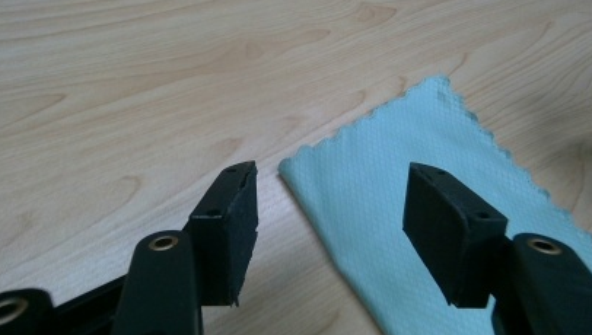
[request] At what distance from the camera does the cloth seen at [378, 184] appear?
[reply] approximately 162 millimeters
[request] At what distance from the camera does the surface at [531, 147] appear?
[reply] approximately 191 millimeters
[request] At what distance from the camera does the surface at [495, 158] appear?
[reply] approximately 178 millimeters
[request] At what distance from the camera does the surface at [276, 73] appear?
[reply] approximately 192 millimeters
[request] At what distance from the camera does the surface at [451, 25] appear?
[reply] approximately 247 millimeters
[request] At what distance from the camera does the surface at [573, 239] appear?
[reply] approximately 159 millimeters
